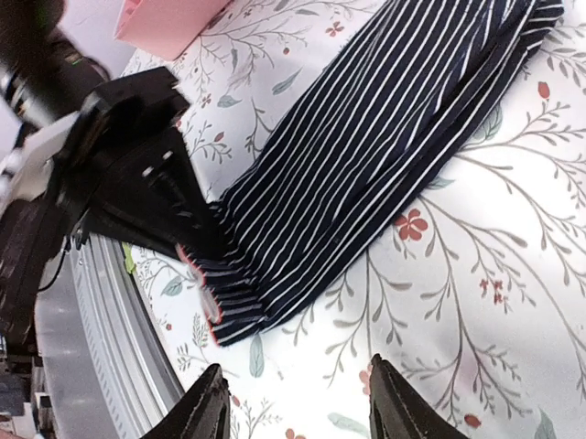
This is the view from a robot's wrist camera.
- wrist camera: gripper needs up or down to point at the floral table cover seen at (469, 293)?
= up
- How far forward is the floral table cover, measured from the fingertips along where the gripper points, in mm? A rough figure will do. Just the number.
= 26
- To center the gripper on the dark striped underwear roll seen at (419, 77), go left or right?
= right
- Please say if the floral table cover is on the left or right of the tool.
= right
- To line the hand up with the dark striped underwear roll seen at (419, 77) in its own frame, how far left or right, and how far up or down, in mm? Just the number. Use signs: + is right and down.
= (61, -92)
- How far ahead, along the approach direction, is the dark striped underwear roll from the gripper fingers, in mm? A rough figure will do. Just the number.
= 90
